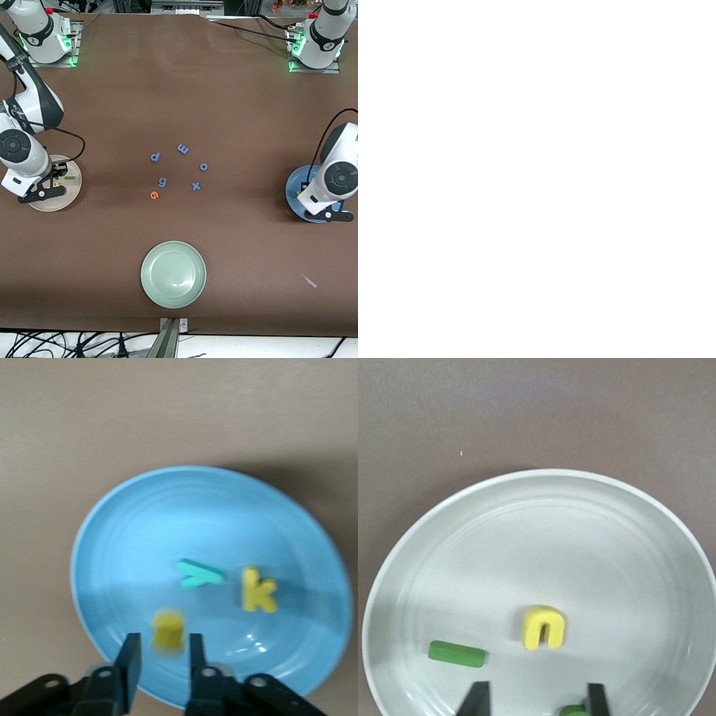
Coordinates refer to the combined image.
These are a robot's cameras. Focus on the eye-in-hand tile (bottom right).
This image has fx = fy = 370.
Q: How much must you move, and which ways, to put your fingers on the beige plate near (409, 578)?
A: 0.070 metres to the left, 0.051 metres up, 0.036 metres forward
